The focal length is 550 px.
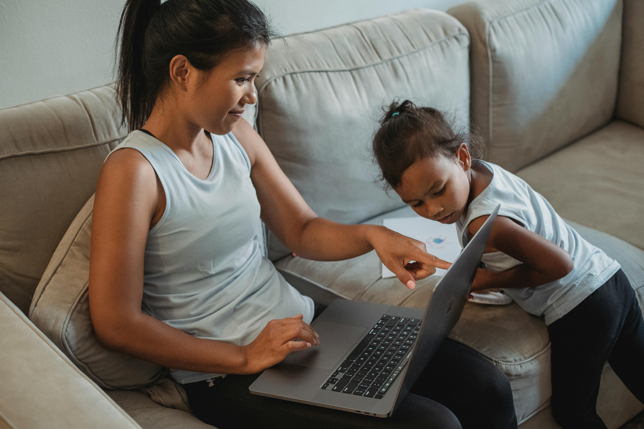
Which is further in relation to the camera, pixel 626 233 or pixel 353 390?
pixel 626 233

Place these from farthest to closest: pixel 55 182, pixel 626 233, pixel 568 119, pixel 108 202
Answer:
pixel 568 119 → pixel 626 233 → pixel 55 182 → pixel 108 202

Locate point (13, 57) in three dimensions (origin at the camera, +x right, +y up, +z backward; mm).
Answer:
(-741, 376, -1310)

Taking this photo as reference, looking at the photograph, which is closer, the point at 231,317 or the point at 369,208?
the point at 231,317

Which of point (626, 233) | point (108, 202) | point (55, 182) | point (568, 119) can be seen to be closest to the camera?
point (108, 202)

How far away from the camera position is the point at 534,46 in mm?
1862

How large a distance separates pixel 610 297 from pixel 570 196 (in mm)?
666

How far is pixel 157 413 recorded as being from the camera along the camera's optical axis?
3.33ft

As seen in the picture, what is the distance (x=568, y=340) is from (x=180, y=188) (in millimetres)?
882

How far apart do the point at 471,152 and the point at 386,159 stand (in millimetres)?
255

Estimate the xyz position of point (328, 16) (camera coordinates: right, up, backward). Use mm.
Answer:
(22, 686, -1890)

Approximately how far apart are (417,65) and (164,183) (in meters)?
1.00

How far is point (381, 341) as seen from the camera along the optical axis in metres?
1.10

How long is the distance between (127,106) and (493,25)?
1253mm

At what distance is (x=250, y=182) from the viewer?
3.99ft

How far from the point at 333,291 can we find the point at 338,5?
1037 mm

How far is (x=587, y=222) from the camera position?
1.64 metres

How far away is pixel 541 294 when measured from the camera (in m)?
1.20

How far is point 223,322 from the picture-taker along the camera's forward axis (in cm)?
111

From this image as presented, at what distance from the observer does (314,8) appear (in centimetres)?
184

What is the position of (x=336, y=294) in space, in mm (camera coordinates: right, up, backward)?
(38, -211, -1448)

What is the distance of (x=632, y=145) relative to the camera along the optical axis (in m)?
2.04
